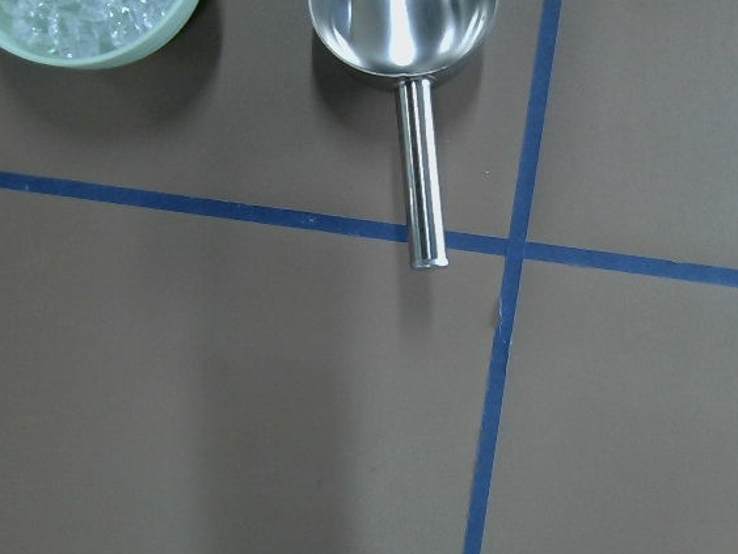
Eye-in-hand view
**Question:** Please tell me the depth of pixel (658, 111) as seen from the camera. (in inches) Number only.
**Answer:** 13.3

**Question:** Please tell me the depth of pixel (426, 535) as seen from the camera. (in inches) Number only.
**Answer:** 13.9

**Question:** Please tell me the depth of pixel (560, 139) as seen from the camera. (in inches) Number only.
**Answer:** 13.4

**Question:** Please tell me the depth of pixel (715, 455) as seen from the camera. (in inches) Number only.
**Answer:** 13.5

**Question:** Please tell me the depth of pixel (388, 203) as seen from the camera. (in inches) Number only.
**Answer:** 13.6

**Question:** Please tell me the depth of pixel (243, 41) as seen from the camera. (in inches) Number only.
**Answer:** 13.7

